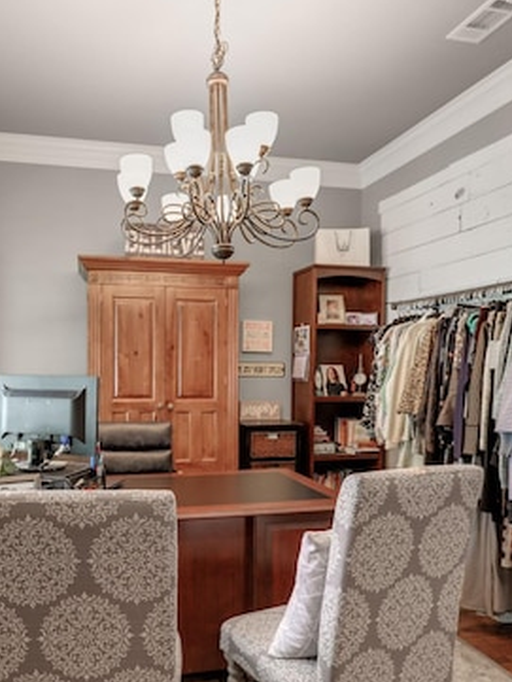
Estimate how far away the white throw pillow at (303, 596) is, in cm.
159.5
